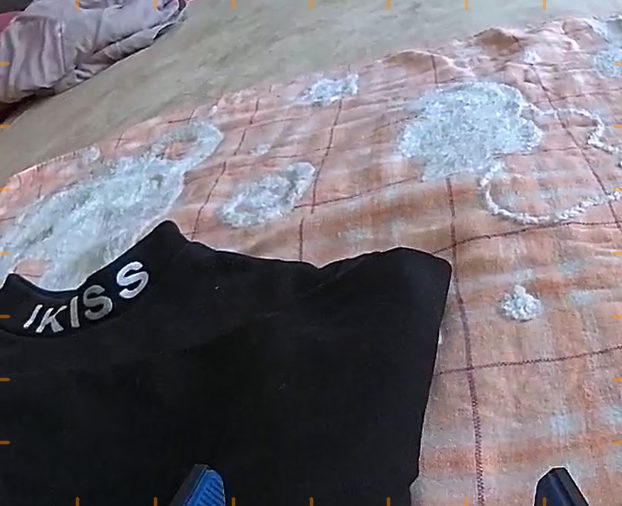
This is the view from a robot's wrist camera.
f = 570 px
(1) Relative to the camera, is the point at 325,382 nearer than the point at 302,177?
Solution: Yep.
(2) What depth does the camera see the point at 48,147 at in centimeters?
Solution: Approx. 70.5 cm.
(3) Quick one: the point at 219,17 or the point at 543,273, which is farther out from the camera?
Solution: The point at 219,17.
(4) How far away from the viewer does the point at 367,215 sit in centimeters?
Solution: Approx. 30.1 cm.
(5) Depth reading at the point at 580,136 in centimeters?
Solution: Approx. 30.4 cm.
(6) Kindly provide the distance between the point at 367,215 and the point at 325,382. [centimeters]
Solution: Approx. 12.6 cm.
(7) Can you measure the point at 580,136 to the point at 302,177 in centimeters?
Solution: Approx. 17.6 cm.
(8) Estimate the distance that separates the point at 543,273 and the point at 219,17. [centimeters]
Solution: Approx. 96.5 cm.
